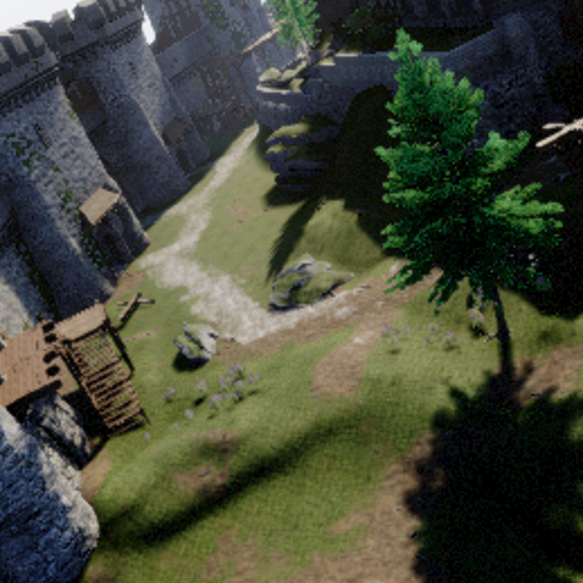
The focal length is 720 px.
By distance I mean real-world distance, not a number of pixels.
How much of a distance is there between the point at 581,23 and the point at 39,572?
112ft

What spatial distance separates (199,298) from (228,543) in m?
20.7

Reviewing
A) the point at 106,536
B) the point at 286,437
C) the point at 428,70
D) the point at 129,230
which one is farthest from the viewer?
the point at 129,230

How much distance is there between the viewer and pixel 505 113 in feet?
121

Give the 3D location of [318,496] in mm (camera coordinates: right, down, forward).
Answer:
(824, 6774, 23638)

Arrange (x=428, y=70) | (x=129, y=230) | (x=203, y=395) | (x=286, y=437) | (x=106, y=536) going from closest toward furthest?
(x=428, y=70) < (x=106, y=536) < (x=286, y=437) < (x=203, y=395) < (x=129, y=230)

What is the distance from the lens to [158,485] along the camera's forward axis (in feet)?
83.4

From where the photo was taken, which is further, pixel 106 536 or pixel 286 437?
pixel 286 437

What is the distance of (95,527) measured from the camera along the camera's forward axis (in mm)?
24341

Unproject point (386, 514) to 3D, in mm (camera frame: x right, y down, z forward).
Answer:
(2776, 6719, 21665)

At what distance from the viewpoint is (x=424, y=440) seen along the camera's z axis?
76.7ft

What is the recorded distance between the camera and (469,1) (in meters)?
40.2

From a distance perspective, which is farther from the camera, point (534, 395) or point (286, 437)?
point (286, 437)

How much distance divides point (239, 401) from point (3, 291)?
17.8 meters

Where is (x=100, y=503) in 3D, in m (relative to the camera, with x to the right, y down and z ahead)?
(-6.96, 7.66, 25.38)

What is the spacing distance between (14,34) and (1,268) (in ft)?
50.9

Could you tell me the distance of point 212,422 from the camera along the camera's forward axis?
28.0 meters

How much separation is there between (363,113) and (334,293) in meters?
14.9

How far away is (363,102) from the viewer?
4579 centimetres

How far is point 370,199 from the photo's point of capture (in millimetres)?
41985

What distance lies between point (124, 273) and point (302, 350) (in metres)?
23.2

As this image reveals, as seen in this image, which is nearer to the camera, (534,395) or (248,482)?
(534,395)

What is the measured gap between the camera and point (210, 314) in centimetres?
3942
